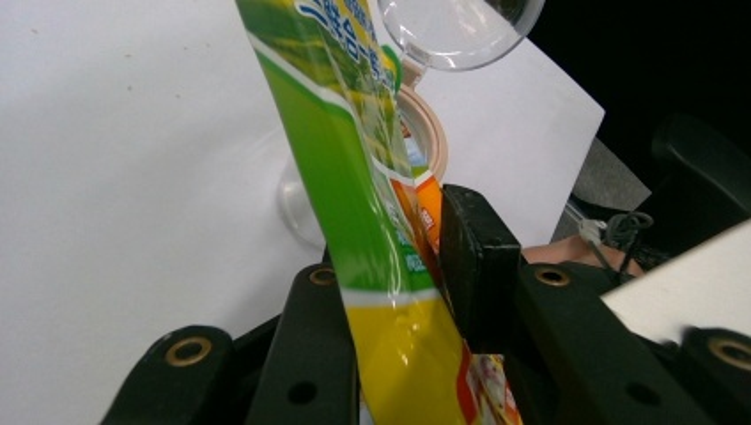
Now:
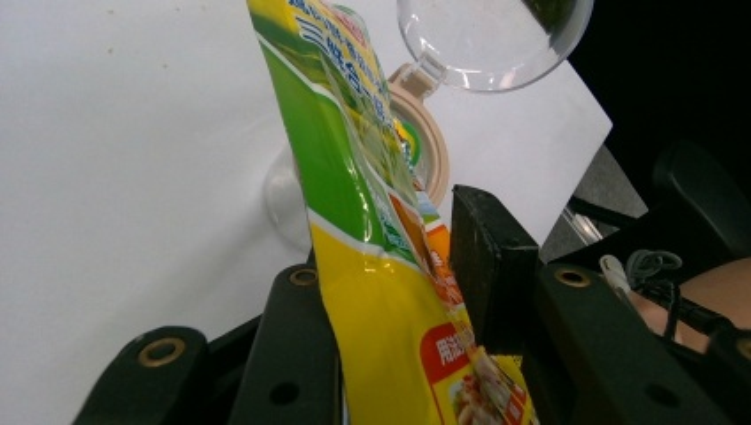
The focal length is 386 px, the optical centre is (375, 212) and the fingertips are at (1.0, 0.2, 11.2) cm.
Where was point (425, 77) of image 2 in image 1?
[413, 65]
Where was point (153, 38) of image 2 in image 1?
[165, 73]
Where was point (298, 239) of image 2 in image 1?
[314, 239]
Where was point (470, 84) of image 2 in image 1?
[455, 64]
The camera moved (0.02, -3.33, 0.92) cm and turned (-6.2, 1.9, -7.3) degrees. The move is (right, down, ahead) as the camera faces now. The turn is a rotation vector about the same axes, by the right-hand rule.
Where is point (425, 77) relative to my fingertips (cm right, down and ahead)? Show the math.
Same point in image 1: (413, 65)
Lens distortion: small
Without the rotation = (413, 65) rotated by (6.2, -1.9, 7.3) degrees = (424, 21)
Disparity in y = 21 - 77 = -56 px
Pixels from centre = 21 - 212 = -191 px
Depth = (focal length × move down - pixels from centre × move ahead) / disparity = (386 × (-3.33) - (-191) × 0.92) / (-56) = (-1285.38 - (-175.72)) / (-56) = -1109.66 / (-56) = 19.8 cm
Right of the camera = (x - centre x) × depth / focal length = (425 - 375) × 19.8 / 386 = 2.6 cm
Down from the camera = (y - centre y) × depth / focal length = (77 - 212) × 19.8 / 386 = -6.9 cm
From the fingertips = (right, down, depth) - fingertips = (2.6, -6.9, 19.8) - (1.0, 0.2, 11.2) = (1.6, -7.1, 8.6) cm
Between the fingers? no
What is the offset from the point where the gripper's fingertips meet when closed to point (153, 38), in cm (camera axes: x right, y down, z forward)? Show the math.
Same point in image 1: (165, 73)
Lens distortion: small
Without the rotation = (165, 73) rotated by (6.2, -1.9, 7.3) degrees = (160, -8)
Disparity in y = -8 - 38 = -46 px
Pixels from centre = -8 - 212 = -220 px
Depth = (focal length × move down - pixels from centre × move ahead) / disparity = (386 × (-3.33) - (-220) × 0.92) / (-46) = (-1285.38 - (-202.4)) / (-46) = -1082.98 / (-46) = 23.5 cm
Right of the camera ≈ -13.7 cm
Down from the camera ≈ -10.8 cm
From the fingertips = (right, down, depth) - fingertips = (-13.7, -10.8, 23.5) - (1.0, 0.2, 11.2) = (-14.7, -11.0, 12.3) cm
Between the fingers? no
